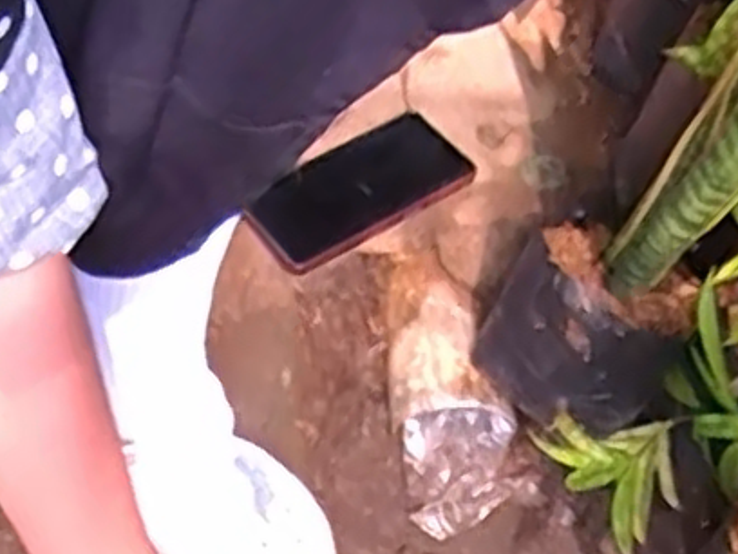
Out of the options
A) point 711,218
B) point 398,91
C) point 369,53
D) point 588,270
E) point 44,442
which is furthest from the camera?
point 398,91

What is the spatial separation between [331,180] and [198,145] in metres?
0.350

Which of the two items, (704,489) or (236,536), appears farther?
(704,489)

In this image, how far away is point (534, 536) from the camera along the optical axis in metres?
0.767

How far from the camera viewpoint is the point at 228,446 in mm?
673

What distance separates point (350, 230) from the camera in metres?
0.783

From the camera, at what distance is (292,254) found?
75.9 centimetres

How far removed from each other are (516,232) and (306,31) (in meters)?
0.381

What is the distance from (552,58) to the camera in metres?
0.921

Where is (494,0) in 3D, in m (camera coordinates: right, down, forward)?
(0.050, -0.111, 0.461)

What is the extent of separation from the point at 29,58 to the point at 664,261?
1.389 feet

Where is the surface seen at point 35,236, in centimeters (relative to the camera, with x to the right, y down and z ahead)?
(-11.4, -1.4, 37.6)

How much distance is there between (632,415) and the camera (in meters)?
0.734

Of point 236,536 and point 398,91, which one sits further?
point 398,91

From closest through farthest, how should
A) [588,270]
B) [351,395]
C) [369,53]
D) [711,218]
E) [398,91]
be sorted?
[369,53] < [711,218] < [588,270] < [351,395] < [398,91]

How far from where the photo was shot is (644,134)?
2.547 ft

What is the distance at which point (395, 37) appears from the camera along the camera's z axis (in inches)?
18.85

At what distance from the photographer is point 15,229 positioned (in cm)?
37.0

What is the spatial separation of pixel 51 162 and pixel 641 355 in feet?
1.375

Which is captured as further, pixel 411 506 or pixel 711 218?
pixel 411 506

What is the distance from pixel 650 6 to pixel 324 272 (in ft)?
0.987

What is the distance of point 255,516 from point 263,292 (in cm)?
19.3

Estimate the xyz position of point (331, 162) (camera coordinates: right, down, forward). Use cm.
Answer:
(-2.7, -8.2, 80.5)
